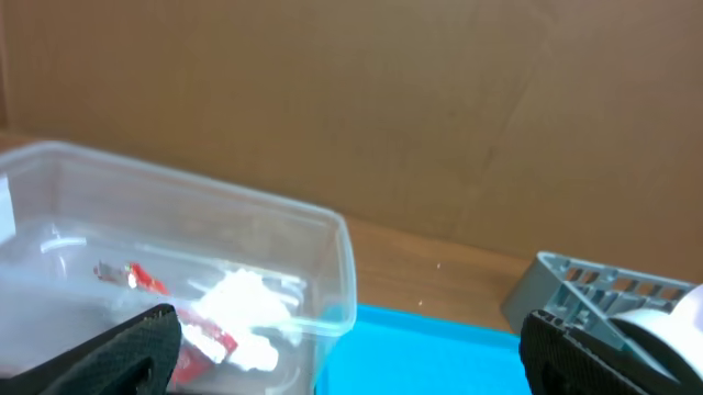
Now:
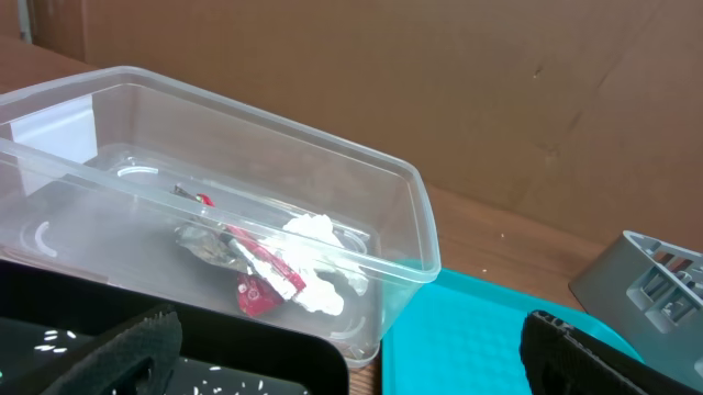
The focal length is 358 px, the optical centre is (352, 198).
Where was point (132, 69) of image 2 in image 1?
[53, 147]
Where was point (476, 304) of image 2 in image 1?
[411, 338]
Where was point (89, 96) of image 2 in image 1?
[5, 177]
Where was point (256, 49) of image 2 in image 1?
[188, 109]
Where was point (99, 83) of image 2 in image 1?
[16, 164]
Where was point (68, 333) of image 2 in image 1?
out of view
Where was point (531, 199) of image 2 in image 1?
[462, 227]
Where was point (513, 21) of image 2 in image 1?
[424, 73]
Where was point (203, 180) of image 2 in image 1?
[135, 245]
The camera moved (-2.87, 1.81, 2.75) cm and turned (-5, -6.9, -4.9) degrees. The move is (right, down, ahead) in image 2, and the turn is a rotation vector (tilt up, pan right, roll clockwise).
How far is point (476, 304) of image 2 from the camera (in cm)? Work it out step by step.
Match in image 1: (411, 338)
Lens distortion: small
Without the rotation = (411, 338) rotated by (5, 6.9, 4.9) degrees = (443, 312)
Parallax in x = 443 - 476 = -33 px
Pixels from centre = 443 - 352 = 91 px
Depth = (focal length · move right - pixels from centre · move ahead) / parallax = (358 · (-2.87) - 91 · 2.75) / (-33) = (-1027.46 - 250.25) / (-33) = -1277.71 / (-33) = 38.7 cm
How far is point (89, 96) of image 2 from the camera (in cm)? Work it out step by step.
Match in image 1: (5, 177)
Lens distortion: small
Without the rotation = (5, 177) rotated by (5, 6.9, 4.9) degrees = (81, 124)
Parallax in y = 124 - 96 = 28 px
Pixels from centre = 124 - 198 = -74 px
Depth = (focal length · move down - pixels from centre · move ahead) / parallax = (358 · 1.81 - (-74) · 2.75) / 28 = (647.98 - (-203.5)) / 28 = 851.48 / 28 = 30.4 cm
